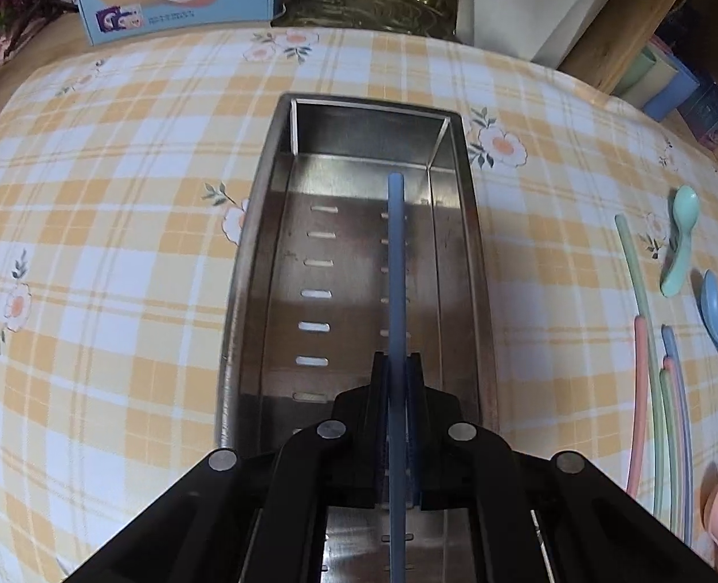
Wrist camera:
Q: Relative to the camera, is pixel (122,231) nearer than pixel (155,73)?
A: yep
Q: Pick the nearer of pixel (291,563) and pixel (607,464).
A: pixel (291,563)
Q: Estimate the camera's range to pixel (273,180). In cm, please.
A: roughly 14.8 cm
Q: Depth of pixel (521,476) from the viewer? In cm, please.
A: roughly 6.7 cm
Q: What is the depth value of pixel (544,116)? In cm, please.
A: roughly 24.3 cm
